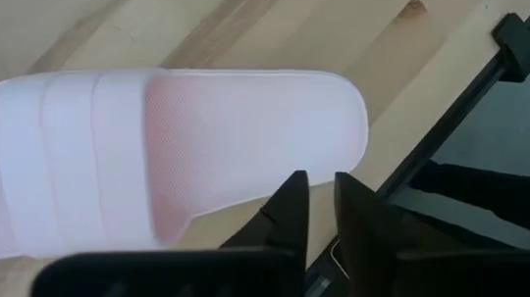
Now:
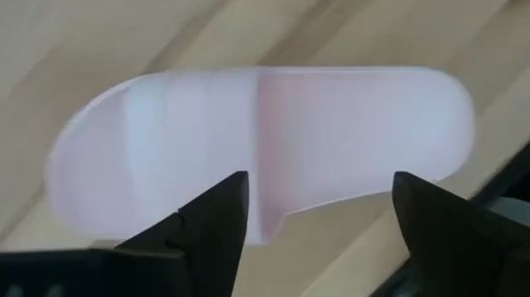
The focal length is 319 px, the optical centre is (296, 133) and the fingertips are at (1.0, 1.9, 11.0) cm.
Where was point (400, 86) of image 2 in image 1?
[301, 88]
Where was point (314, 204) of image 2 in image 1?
[224, 205]
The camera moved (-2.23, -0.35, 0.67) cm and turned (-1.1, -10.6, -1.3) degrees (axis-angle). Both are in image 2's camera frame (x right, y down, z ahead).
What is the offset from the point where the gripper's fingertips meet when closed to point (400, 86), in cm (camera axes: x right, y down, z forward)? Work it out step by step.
Same point in image 1: (301, 88)
Lens distortion: small
Without the rotation = (301, 88) rotated by (1.1, 10.6, 1.3) degrees = (362, 82)
Parallax in x = 362 - 400 = -38 px
Pixels from centre = 362 - 296 = 66 px
Depth = (focal length × move right - pixels from centre × move ahead) / parallax = (319 × (-2.23) - 66 × 0.67) / (-38) = (-711.37 - 44.22) / (-38) = -755.59 / (-38) = 19.9 cm
Right of the camera = (x - centre x) × depth / focal length = (400 - 296) × 19.9 / 319 = 6.5 cm
Down from the camera = (y - centre y) × depth / focal length = (86 - 133) × 19.9 / 319 = -2.9 cm
From the fingertips = (right, down, depth) - fingertips = (6.5, -2.9, 19.9) - (1.0, 1.9, 11.0) = (5.5, -4.8, 8.9) cm
If I closed now, would that point be between the fingertips? no
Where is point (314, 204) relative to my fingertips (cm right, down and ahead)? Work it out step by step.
Same point in image 1: (224, 205)
Lens distortion: small
Without the rotation = (224, 205) rotated by (1.1, 10.6, 1.3) degrees = (283, 196)
Parallax in x = 283 - 314 = -31 px
Pixels from centre = 283 - 296 = -13 px
Depth = (focal length × move right - pixels from centre × move ahead) / parallax = (319 × (-2.23) - (-13) × 0.67) / (-31) = (-711.37 - (-8.71)) / (-31) = -702.66 / (-31) = 22.7 cm
Right of the camera = (x - centre x) × depth / focal length = (314 - 296) × 22.7 / 319 = 1.3 cm
Down from the camera = (y - centre y) × depth / focal length = (204 - 133) × 22.7 / 319 = 5.1 cm
From the fingertips = (right, down, depth) - fingertips = (1.3, 5.1, 22.7) - (1.0, 1.9, 11.0) = (0.3, 3.2, 11.7) cm
If I closed now, would that point be between the fingertips? no
